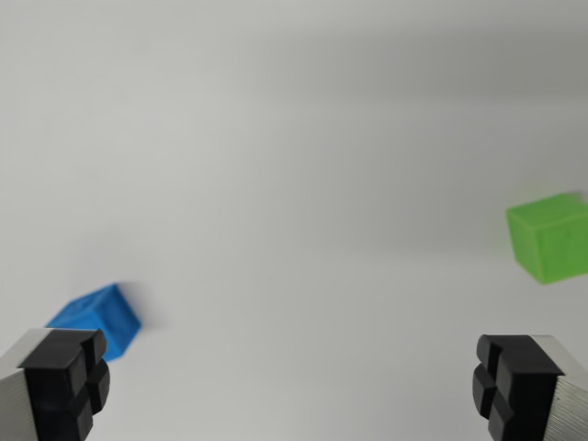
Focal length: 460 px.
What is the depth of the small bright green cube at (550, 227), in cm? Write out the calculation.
Actual size ≈ 7.2 cm
Edge pixels: (544, 199), (561, 280)
Size in the image = √((561 − 544)² + (280 − 199)²) = 83 px
Depth = focal length × actual size / size in the image = 460 × 7.2 / 83 = 39.9 cm
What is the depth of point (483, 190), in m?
0.421
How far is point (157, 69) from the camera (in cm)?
39.4
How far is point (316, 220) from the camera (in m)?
0.433
